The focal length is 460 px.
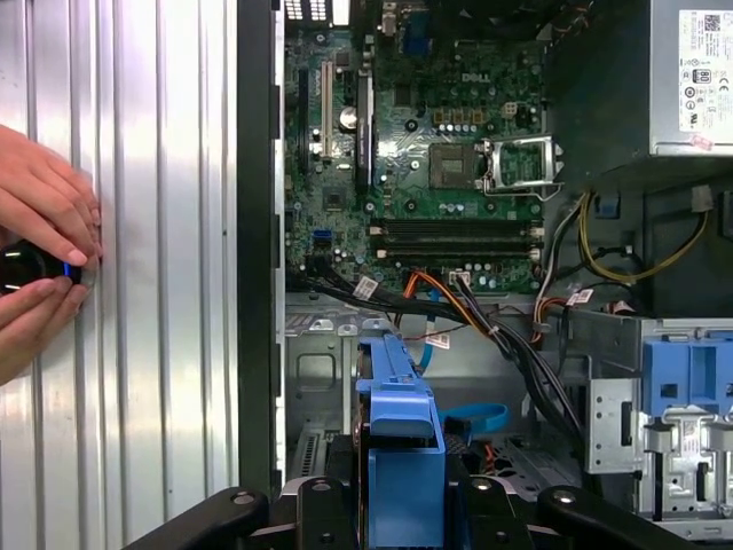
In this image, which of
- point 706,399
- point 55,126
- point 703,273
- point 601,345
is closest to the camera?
point 706,399

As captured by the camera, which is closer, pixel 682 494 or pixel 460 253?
pixel 682 494

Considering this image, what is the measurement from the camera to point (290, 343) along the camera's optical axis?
43.2cm

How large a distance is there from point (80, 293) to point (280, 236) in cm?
25.2

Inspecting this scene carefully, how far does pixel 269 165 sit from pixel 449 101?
234 mm

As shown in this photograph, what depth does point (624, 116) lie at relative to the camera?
31.7cm

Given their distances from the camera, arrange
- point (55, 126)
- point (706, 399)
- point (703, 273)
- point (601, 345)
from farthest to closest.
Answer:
point (55, 126), point (703, 273), point (601, 345), point (706, 399)

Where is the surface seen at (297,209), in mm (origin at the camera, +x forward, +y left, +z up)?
(419, 61, 65)

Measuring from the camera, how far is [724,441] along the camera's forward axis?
11.45 inches

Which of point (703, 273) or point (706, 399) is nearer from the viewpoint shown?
point (706, 399)

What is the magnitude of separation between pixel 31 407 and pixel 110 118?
0.287 metres

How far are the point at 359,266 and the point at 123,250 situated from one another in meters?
0.227

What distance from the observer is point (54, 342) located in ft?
1.414

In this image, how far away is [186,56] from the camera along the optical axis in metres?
0.432

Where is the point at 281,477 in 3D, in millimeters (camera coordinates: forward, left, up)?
(272, 50, -118)

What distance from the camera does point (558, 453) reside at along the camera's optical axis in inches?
15.89

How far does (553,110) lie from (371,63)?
0.600 ft

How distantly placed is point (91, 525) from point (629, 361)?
495 millimetres

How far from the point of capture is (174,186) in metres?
0.434

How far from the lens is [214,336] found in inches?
17.15

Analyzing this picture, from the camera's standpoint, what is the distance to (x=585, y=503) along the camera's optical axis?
0.105 m

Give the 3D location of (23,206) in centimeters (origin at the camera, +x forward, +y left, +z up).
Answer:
(37.0, 28.0, 6.0)

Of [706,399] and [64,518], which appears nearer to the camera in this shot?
[706,399]
